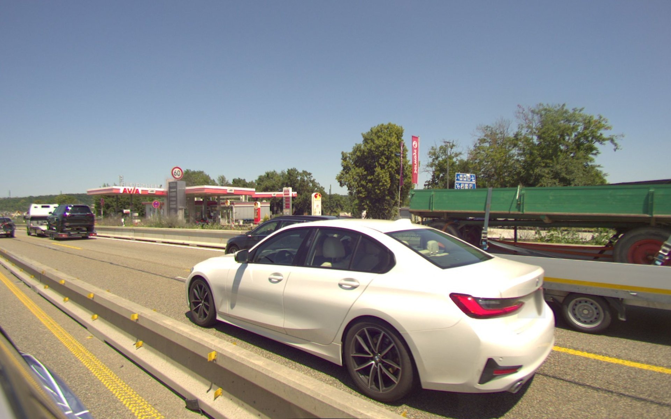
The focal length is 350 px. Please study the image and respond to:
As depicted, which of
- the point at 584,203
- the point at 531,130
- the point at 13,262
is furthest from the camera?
the point at 531,130

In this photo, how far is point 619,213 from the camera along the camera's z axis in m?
4.49

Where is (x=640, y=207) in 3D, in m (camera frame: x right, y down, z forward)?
(3.66, -0.01, 4.13)

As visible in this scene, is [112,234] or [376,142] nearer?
[112,234]

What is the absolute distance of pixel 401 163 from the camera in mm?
34792

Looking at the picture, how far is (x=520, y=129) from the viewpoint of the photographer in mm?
39819

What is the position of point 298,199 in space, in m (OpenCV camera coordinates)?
(-7.16, -1.98, 78.37)

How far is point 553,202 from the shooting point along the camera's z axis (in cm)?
474

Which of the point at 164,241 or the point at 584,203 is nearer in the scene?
the point at 584,203

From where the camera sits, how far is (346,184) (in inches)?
1433

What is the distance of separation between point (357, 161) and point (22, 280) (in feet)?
107

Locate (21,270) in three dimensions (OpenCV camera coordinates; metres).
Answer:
(-7.40, 1.45, 8.34)

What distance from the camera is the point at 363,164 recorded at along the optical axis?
39148 mm

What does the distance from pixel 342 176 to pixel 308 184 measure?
1731 inches

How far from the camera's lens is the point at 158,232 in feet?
65.8

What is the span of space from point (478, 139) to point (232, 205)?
3773cm

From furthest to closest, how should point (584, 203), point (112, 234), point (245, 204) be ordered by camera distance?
point (245, 204) → point (112, 234) → point (584, 203)

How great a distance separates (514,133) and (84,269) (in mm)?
41750

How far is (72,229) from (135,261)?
14.4 metres

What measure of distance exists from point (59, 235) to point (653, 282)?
27397 millimetres

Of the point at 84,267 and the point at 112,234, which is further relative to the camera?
the point at 112,234

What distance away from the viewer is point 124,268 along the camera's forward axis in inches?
400

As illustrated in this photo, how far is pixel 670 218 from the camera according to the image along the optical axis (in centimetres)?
429
